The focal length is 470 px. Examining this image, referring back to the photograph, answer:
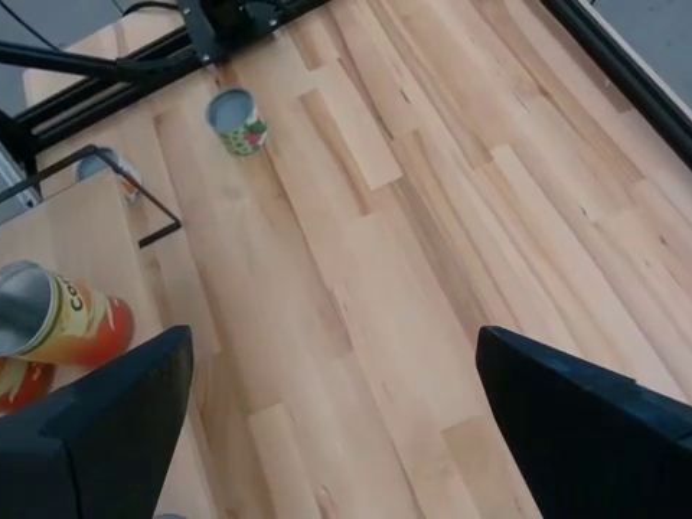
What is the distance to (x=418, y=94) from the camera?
0.604 meters

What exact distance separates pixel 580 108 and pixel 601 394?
0.572 metres

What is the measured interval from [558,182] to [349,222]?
23.1cm

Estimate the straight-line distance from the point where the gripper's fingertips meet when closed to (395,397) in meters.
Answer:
0.394

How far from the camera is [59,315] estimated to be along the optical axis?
0.301m

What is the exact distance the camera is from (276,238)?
0.563 meters

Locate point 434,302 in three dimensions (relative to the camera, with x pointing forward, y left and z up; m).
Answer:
(0.510, -0.092, -0.045)

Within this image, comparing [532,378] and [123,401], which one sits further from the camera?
[532,378]

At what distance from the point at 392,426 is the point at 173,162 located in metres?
0.441

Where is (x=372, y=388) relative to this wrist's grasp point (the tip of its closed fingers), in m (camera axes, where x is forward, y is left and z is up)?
(0.378, -0.028, -0.113)

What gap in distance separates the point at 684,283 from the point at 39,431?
56.0 cm

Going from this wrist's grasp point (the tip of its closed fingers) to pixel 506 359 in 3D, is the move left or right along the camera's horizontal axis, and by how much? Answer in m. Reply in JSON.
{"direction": "right", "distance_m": 0.034}

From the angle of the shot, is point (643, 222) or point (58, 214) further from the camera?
point (643, 222)

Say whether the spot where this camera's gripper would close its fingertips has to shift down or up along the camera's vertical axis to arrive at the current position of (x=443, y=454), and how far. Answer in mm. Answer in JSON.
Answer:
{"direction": "down", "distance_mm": 167}

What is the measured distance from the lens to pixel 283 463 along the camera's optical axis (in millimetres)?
473

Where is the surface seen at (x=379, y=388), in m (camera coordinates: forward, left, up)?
(0.487, -0.033, -0.132)

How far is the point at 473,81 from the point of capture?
1.963ft

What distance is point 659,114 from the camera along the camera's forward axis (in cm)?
53.5

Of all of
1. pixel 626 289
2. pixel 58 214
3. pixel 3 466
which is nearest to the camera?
pixel 3 466

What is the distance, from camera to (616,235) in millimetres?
508

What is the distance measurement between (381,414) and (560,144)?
357mm

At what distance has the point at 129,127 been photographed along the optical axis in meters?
0.663

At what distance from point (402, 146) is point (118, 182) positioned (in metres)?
0.328

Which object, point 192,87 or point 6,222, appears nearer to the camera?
point 6,222

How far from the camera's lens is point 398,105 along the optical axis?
0.602m

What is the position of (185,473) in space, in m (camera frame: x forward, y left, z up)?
(0.339, 0.121, -0.161)

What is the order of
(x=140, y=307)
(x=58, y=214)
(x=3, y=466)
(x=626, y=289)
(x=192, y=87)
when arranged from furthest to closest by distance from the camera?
(x=192, y=87) → (x=626, y=289) → (x=58, y=214) → (x=140, y=307) → (x=3, y=466)
